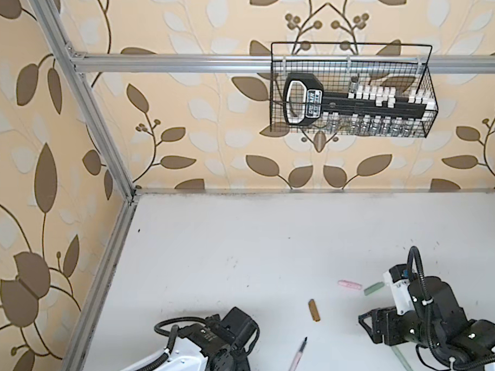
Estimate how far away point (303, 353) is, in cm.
90.3
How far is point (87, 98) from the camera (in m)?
0.998
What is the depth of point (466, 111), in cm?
104.7
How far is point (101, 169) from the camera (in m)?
1.124
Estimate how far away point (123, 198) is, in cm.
125.3
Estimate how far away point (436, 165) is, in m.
1.180
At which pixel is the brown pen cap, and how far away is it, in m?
(315, 313), 0.964 m
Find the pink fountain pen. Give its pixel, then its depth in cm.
(294, 365), 88.3 cm
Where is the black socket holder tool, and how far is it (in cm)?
(359, 110), 85.5 cm
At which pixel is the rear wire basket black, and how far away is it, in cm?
(319, 88), 82.7 cm
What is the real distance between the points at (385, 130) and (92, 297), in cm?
85.4
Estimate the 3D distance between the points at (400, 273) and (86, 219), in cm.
80.3
